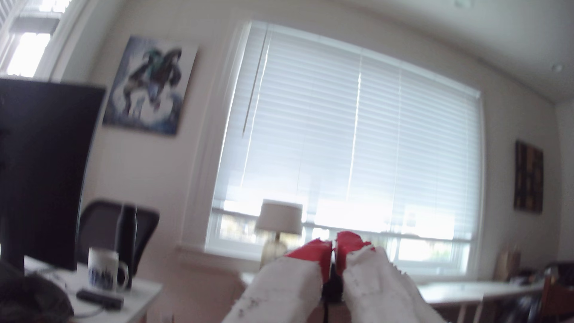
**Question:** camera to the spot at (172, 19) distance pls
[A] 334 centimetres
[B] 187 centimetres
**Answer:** [B] 187 centimetres

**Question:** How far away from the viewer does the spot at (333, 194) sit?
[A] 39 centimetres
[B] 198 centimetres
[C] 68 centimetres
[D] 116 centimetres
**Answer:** [B] 198 centimetres

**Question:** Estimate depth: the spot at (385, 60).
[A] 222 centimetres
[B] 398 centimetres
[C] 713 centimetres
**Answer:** [A] 222 centimetres

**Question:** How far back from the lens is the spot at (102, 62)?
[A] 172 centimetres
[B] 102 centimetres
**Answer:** [A] 172 centimetres

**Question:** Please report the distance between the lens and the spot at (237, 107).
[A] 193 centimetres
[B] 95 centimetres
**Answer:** [A] 193 centimetres

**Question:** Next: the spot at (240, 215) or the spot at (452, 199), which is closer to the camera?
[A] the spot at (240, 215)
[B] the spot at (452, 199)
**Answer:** [A] the spot at (240, 215)

